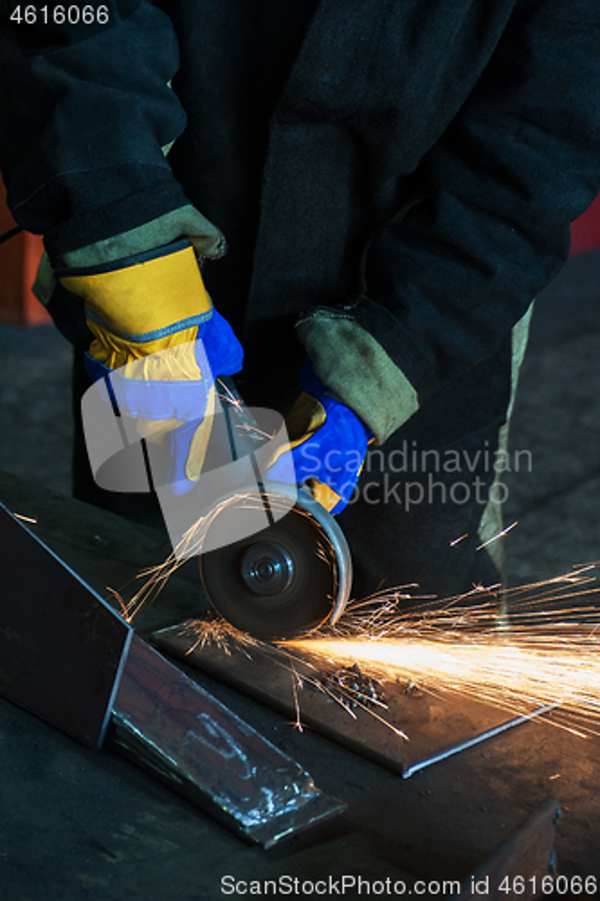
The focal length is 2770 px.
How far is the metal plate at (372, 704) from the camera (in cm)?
214.5
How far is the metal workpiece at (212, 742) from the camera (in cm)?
206.5
